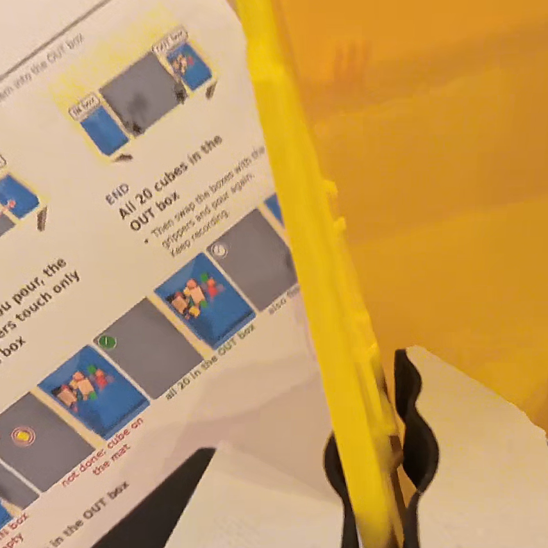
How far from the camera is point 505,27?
16.2cm

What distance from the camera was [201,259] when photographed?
257mm

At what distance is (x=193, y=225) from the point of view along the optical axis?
0.844 ft

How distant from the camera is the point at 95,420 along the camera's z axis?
9.88 inches

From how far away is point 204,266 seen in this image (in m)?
0.258

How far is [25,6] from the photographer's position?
0.843ft
